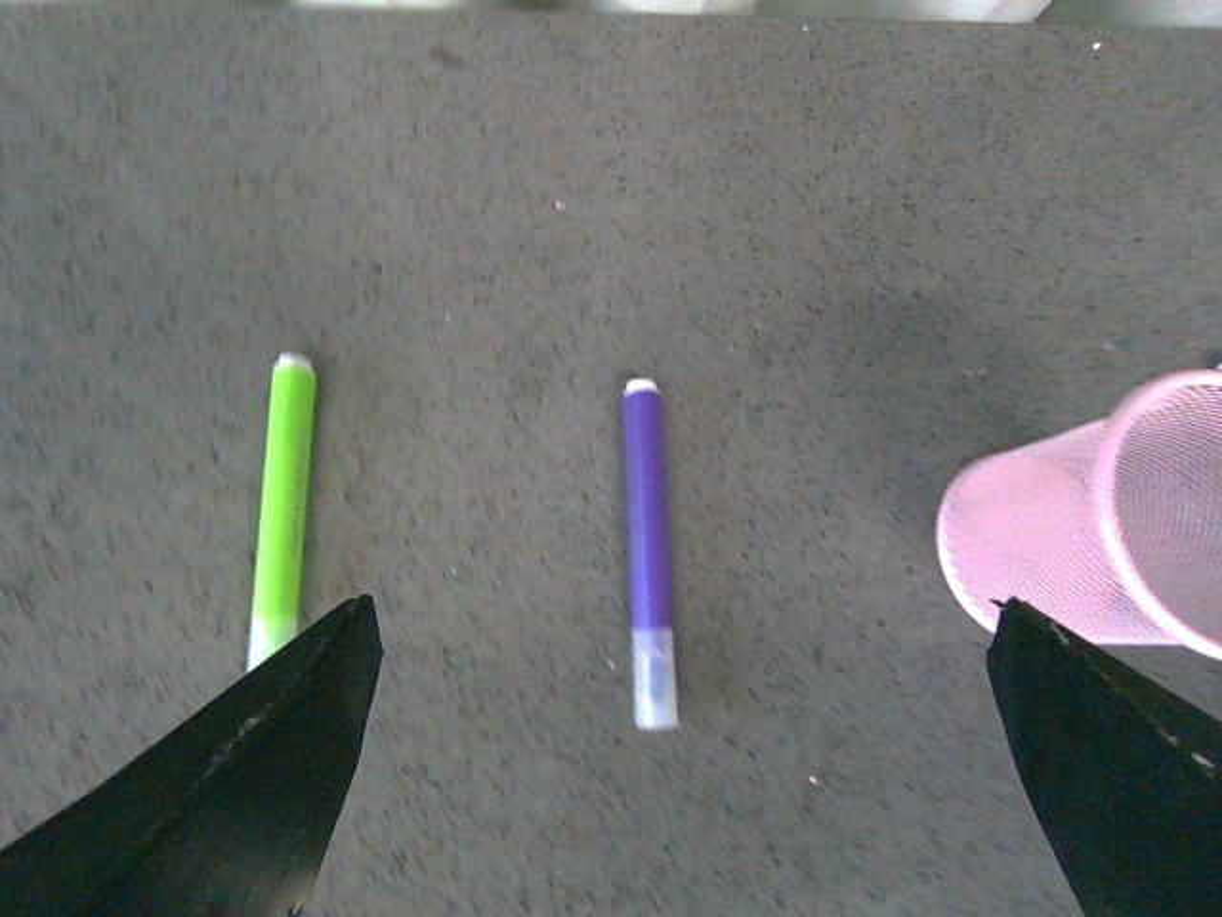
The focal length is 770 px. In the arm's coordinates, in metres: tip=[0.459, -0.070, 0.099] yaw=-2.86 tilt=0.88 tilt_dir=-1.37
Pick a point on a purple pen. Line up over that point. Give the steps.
Purple pen: pixel (650, 514)
Spot straight below the gripper: (573, 708)
Gap right in the image ≈ 0.026 m
Gap up in the image ≈ 0.071 m
Image right, in the arm's axes = (cos(yaw), sin(yaw)) = (cos(-2.86), sin(-2.86)) = (-0.961, -0.278)
Image up, in the arm's axes = (-sin(yaw), cos(yaw)) = (0.278, -0.961)
Move = gap right × image right + gap up × image up = 0.026 × (-0.961, -0.278) + 0.071 × (0.278, -0.961) = (-0.005, -0.075) m
New position = tip + move = (0.459, -0.070) + (-0.005, -0.075) = (0.454, -0.145) m
Distance to move = √((-0.005)² + (-0.075)²) = 0.075 m
Lined up to begin with (within 0.02 m)? 0.075 ≥ 0.02, so no
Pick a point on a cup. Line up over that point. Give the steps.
Cup: pixel (1068, 533)
Spot straight below the gripper: (573, 708)
Gap right in the image ≈ 0.149 m
Gap up in the image ≈ 0.053 m
Image right, in the arm's axes = (cos(yaw), sin(yaw)) = (cos(-2.86), sin(-2.86)) = (-0.961, -0.278)
Image up, in the arm's axes = (-sin(yaw), cos(yaw)) = (0.278, -0.961)
Move = gap right × image right + gap up × image up = 0.149 × (-0.961, -0.278) + 0.053 × (0.278, -0.961) = (-0.128, -0.092) m
New position = tip + move = (0.459, -0.070) + (-0.128, -0.092) = (0.331, -0.162) m
Distance to move = √((-0.128)² + (-0.092)²) = 0.158 m
Lined up to begin with (within 0.02 m)? 0.158 ≥ 0.02, so no
